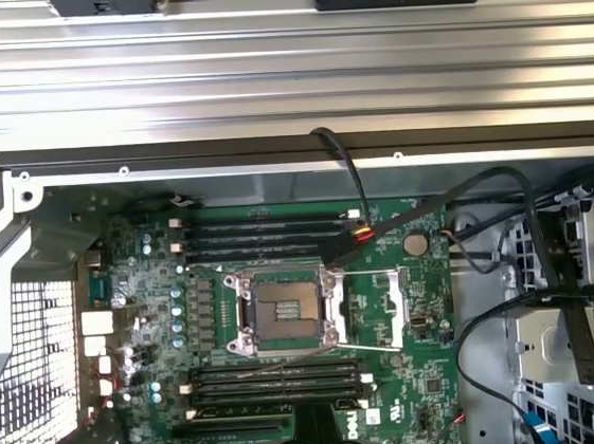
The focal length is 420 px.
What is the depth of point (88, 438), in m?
0.31
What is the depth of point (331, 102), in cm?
38.3
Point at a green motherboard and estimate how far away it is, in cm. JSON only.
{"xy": [233, 296], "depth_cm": 35.8}
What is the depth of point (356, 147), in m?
0.21
